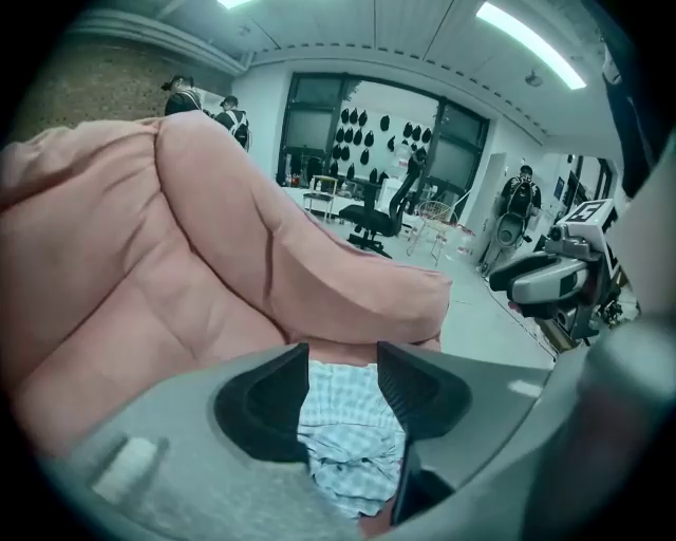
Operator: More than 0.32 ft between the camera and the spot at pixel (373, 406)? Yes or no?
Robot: Yes
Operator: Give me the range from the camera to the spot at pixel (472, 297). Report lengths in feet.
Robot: 4.6 ft
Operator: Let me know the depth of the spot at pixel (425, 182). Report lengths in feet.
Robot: 8.3 ft
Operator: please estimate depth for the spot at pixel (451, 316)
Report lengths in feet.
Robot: 3.6 ft
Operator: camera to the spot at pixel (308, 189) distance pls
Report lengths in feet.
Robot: 9.2 ft
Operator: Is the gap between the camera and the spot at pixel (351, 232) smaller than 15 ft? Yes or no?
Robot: Yes
